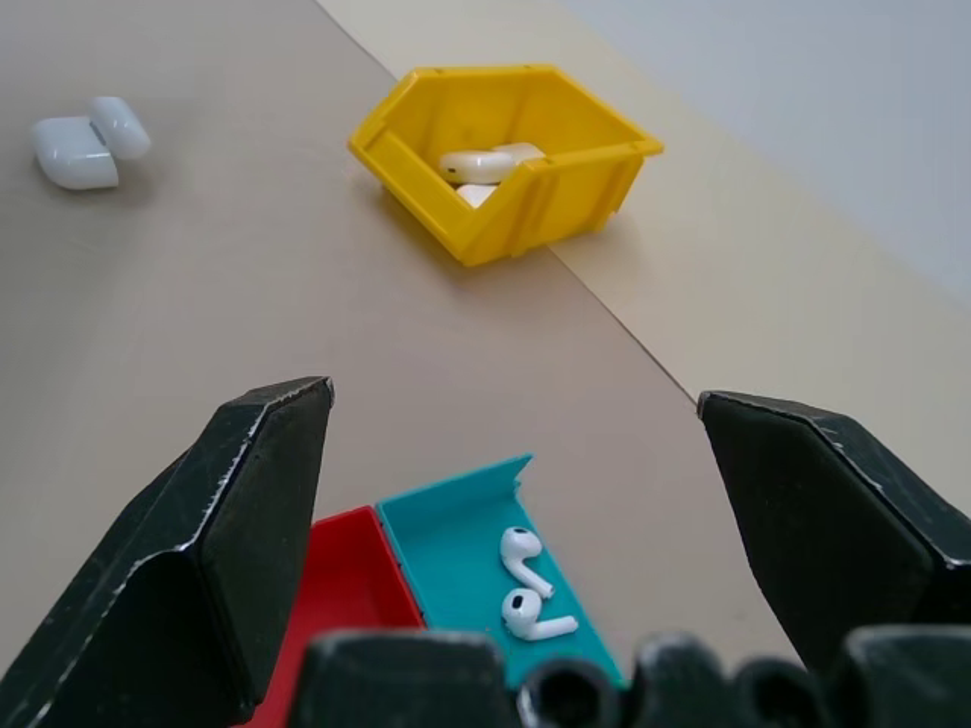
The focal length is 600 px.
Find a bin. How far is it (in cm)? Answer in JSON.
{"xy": [569, 167], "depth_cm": 35.5}
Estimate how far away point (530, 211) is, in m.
0.361
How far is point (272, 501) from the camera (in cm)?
7.1
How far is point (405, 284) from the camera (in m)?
0.349
